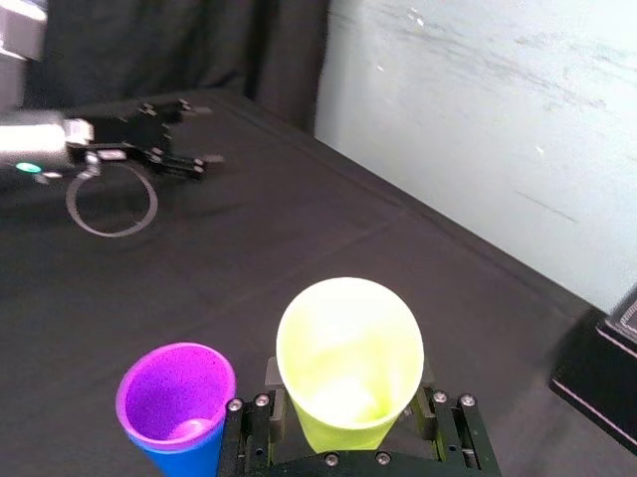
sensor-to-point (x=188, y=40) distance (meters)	0.785
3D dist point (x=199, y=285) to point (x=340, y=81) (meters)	0.769
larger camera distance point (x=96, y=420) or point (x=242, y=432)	point (x=96, y=420)
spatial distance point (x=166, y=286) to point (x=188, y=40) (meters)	0.599
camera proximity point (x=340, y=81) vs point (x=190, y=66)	point (x=190, y=66)
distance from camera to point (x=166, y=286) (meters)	0.415
